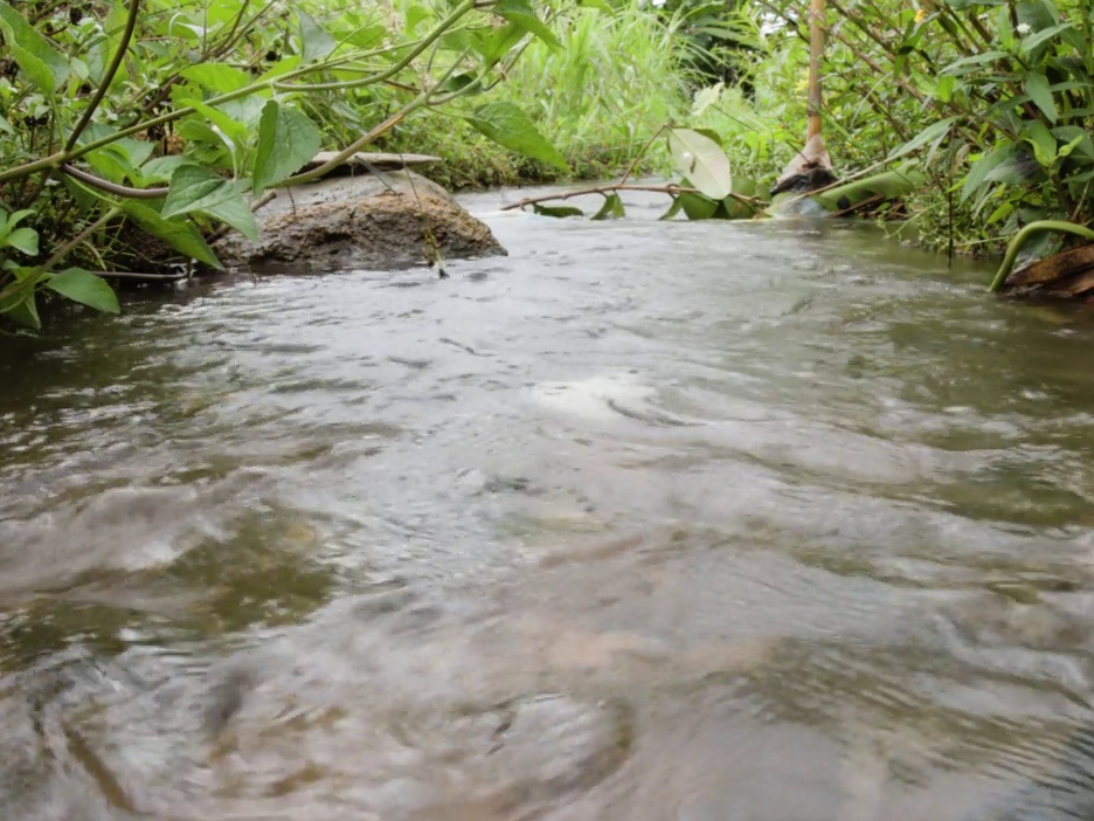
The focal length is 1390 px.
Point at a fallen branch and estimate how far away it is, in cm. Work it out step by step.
Position in the image: (616, 191)
Endpoints: (503, 208), (750, 197)
Size in the image = √((750 − 503)² + (208 − 197)²) = 247 px
Real size ≈ 39.3 cm
Distance from the camera = focal length × real size / size in the image = 1390 × 39.3 / 247 = 221.2 cm
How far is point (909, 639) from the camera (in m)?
1.204
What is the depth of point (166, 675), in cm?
117.0
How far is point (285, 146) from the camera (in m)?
1.437
